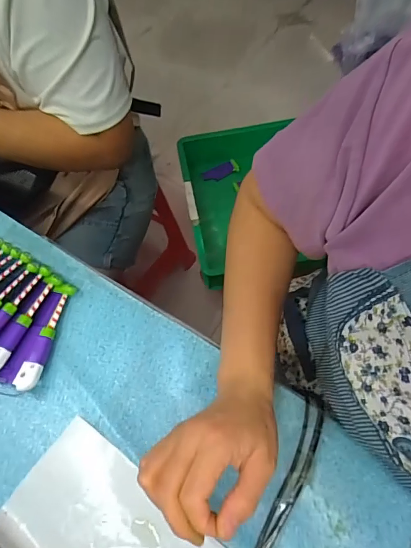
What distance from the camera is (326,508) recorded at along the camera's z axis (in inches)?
12.92

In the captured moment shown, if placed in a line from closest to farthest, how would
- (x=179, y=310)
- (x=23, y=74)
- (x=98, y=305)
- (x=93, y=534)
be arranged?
1. (x=93, y=534)
2. (x=98, y=305)
3. (x=23, y=74)
4. (x=179, y=310)

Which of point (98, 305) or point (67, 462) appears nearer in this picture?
point (67, 462)

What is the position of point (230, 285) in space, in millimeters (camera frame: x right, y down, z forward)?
(25, 11, 388)

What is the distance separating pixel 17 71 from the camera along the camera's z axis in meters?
0.473

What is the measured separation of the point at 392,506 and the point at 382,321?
192mm

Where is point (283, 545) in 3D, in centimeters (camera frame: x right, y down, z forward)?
(6.3, 22.0, 31.6)

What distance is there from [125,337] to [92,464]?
0.124 metres

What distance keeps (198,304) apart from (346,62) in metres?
1.245

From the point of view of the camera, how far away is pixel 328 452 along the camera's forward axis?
13.69 inches

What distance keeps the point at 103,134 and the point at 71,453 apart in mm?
404

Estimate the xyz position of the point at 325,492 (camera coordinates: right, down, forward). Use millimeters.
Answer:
(102, 186, 333)

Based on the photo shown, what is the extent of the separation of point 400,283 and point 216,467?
171mm

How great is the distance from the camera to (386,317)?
240mm

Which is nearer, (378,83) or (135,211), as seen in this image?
(378,83)

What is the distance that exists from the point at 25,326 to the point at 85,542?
8.08 inches

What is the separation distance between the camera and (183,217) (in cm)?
153.2

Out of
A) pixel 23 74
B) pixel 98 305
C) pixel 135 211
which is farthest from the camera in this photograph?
pixel 135 211

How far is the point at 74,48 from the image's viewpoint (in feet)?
1.560

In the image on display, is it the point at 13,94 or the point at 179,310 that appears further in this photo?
the point at 179,310

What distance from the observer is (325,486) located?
334mm

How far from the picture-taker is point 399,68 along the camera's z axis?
19.1 centimetres

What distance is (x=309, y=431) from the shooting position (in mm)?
355
